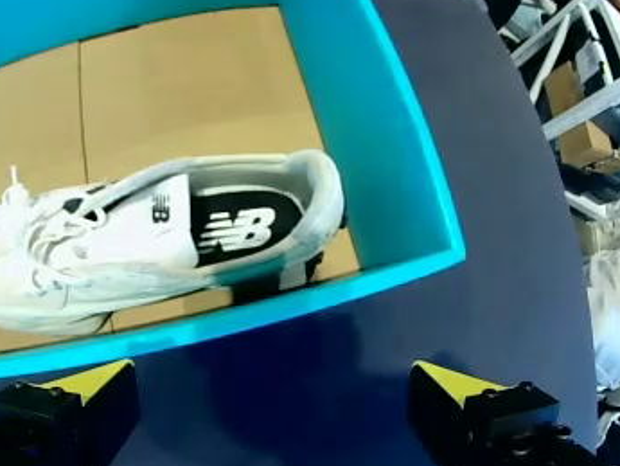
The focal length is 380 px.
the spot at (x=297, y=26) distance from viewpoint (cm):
31.7
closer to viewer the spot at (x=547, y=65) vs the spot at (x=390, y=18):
spot at (x=390, y=18)
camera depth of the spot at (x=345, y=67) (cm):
25.8
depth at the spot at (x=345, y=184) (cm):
31.0
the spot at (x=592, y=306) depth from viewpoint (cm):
58.3
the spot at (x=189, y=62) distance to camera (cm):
31.6
